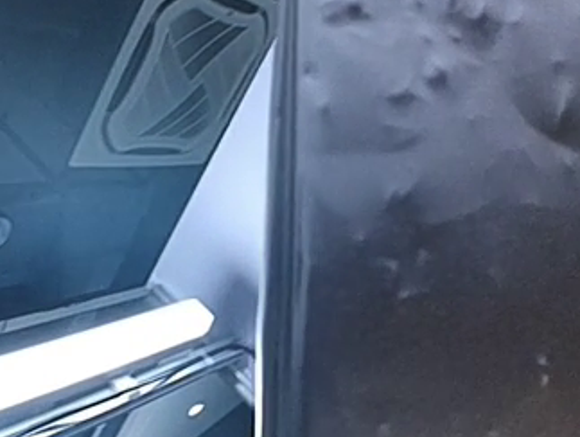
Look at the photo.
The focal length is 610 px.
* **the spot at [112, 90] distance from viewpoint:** 2220 mm
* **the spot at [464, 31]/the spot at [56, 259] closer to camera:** the spot at [464, 31]
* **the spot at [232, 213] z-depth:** 899 mm
